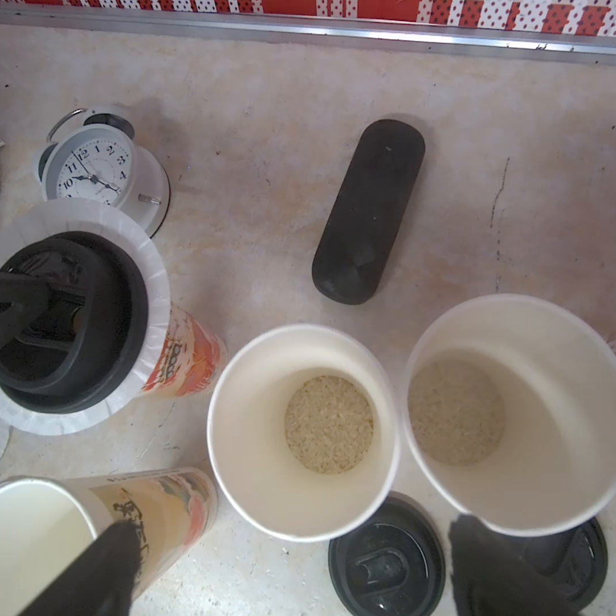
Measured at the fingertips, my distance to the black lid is 136 mm.
